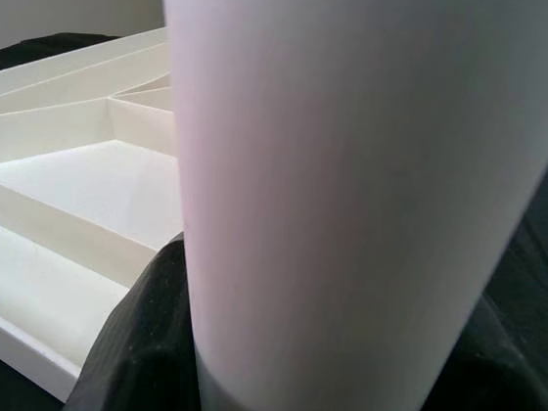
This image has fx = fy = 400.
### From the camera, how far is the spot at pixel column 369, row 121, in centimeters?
4.6 cm.

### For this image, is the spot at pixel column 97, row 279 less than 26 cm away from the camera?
Yes.

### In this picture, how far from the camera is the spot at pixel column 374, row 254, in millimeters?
54 mm.

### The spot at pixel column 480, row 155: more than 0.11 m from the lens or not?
No.

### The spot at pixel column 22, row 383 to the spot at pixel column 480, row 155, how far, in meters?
0.159 m.

